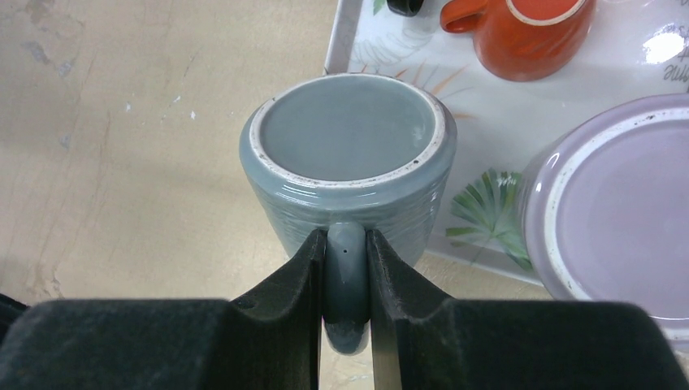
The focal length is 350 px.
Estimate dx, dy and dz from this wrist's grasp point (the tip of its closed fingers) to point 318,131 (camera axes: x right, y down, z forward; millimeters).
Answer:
(-14, -49, 20)

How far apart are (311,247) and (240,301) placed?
44 mm

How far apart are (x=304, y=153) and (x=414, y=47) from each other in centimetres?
13.4

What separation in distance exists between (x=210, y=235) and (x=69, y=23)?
0.819ft

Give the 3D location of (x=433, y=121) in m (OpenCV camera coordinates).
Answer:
(0.037, -0.036, 0.159)

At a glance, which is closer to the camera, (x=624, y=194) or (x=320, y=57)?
(x=624, y=194)

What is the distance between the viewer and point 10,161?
1.192 ft

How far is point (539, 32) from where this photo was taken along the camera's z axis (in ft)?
0.570

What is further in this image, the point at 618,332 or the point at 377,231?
the point at 377,231

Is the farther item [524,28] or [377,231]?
[524,28]

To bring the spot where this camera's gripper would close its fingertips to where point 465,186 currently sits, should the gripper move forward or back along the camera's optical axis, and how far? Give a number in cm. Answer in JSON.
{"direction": "forward", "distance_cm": 8.8}

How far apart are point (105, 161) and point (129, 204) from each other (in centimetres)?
4.9

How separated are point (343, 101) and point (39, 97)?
1.164ft

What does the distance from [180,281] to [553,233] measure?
0.294 meters

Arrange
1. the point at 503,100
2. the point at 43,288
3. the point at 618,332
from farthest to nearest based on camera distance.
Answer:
1. the point at 43,288
2. the point at 503,100
3. the point at 618,332

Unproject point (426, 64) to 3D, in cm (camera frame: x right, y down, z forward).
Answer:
(5.1, -9.3, 24.0)

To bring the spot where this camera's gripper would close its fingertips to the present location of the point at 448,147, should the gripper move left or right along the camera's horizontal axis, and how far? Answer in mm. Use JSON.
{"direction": "right", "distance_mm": 43}

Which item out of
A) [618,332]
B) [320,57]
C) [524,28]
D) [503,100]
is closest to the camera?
[618,332]

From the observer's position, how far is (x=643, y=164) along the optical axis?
13.6 cm

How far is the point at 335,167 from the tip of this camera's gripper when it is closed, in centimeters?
3.1

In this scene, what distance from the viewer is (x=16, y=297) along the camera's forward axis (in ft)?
1.220

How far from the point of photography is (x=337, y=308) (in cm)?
11.5

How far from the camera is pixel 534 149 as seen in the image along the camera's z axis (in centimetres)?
22.4

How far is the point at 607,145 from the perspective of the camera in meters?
0.139

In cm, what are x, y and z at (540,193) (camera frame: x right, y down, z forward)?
(8.0, -0.3, 14.8)

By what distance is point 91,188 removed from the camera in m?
0.335

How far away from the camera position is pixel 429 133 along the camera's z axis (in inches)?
6.21
